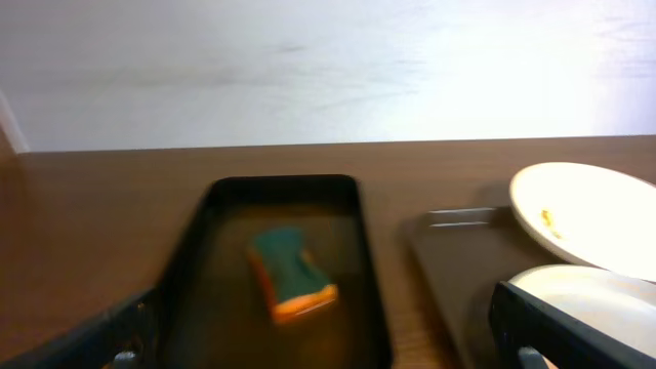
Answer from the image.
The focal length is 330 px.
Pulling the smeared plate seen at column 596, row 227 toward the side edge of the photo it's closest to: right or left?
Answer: right
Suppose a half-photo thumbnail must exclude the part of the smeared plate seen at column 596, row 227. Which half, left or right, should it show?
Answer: left
